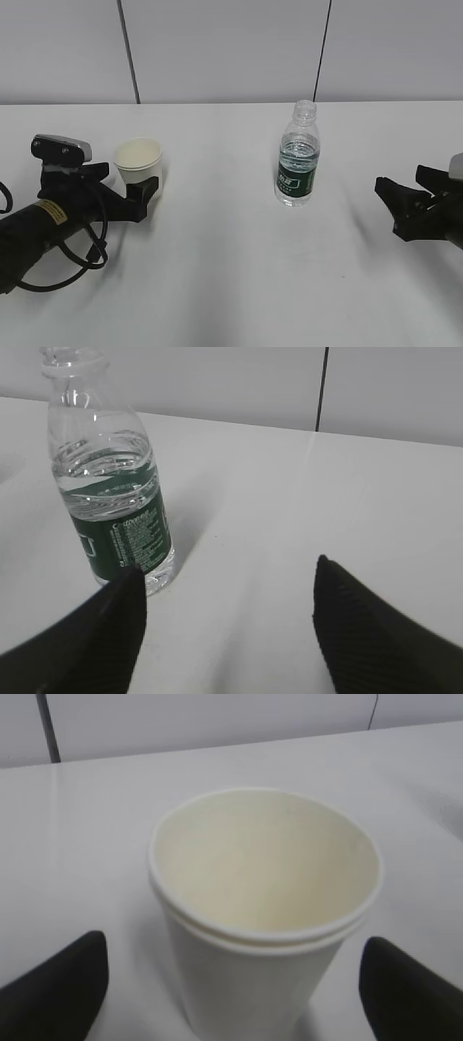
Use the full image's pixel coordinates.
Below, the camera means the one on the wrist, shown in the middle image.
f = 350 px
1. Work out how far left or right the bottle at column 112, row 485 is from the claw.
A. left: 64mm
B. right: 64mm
A
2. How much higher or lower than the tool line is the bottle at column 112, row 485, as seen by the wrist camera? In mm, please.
up: 2mm
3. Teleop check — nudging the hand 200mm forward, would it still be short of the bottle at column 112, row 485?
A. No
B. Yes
A
